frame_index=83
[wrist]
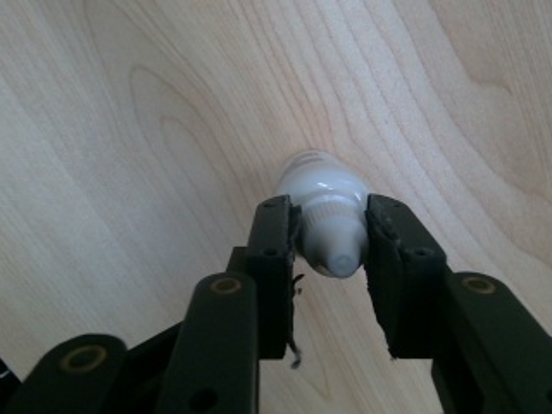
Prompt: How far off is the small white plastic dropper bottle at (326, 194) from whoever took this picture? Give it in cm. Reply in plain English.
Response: 10.8cm, roughly.

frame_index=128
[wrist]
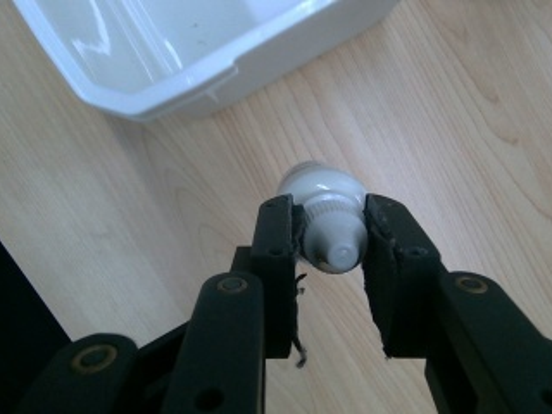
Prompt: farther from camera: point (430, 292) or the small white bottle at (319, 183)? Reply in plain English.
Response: I think the small white bottle at (319, 183).

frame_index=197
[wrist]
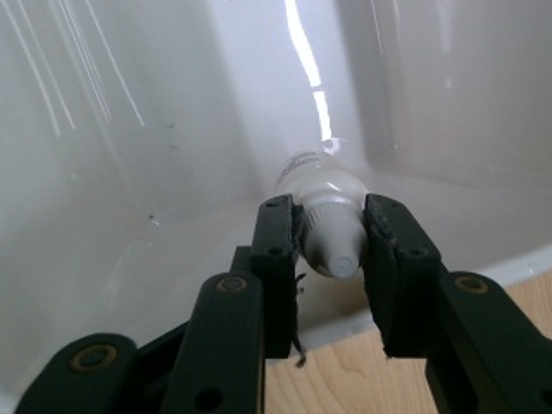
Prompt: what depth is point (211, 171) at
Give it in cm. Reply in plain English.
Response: I'd estimate 20.7cm.

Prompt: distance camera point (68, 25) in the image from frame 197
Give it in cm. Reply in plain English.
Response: Point (68, 25) in the image from frame 197 sits about 18.2cm away.

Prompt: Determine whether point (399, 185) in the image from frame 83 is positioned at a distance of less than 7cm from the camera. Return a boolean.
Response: False

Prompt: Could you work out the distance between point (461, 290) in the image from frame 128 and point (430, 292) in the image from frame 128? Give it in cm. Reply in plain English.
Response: approx 0.8cm

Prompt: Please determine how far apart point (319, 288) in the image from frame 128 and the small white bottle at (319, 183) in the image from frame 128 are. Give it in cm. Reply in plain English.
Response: Somewhere around 17.1cm.

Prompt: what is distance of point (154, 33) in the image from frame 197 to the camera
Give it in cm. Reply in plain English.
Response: 18.7cm or so.

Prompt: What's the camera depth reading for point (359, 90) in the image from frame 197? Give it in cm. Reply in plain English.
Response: It's roughly 20.4cm from the lens.

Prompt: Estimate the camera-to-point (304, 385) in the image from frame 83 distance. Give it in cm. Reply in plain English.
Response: Depth: 18.3cm.

